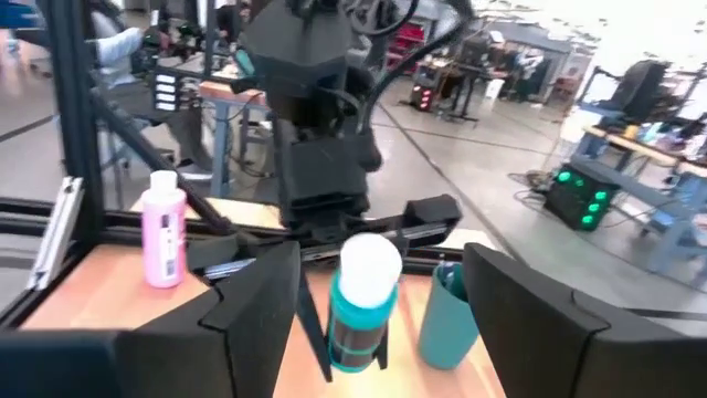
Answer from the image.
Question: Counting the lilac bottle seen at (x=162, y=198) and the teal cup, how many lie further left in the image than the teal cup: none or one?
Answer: One.

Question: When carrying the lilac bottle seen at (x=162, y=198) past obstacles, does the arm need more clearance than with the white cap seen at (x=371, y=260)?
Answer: Yes.

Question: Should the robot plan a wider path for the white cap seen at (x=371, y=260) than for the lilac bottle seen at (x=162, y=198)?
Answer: No.

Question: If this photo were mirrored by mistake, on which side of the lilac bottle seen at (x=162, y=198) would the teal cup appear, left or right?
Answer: Left.

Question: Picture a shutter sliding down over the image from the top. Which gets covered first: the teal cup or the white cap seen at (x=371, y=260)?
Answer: The white cap.

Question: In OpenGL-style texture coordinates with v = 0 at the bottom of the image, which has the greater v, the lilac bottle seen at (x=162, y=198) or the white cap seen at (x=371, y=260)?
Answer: The lilac bottle.

